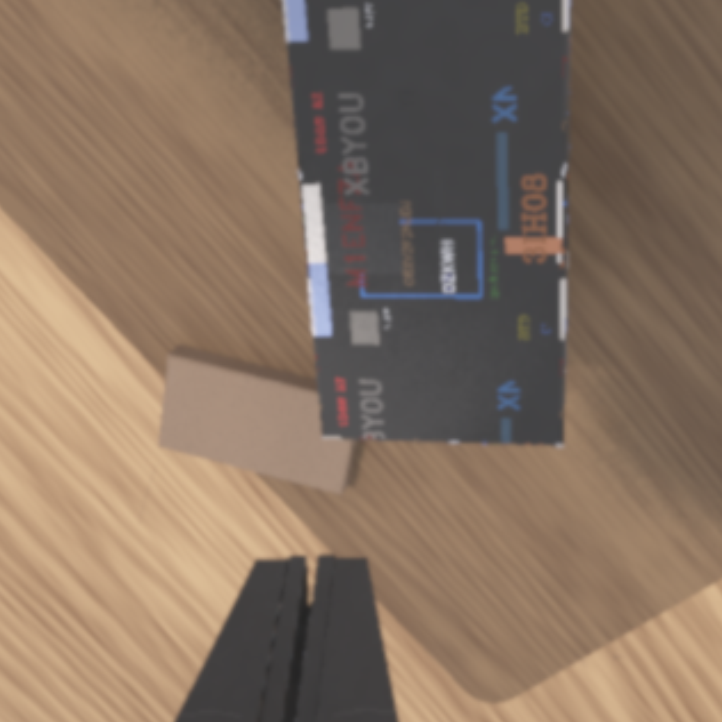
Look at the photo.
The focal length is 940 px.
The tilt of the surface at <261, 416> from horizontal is 0 deg.
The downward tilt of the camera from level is 64 deg.
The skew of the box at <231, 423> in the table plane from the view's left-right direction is 10 deg.
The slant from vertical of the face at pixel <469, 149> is 90 deg.
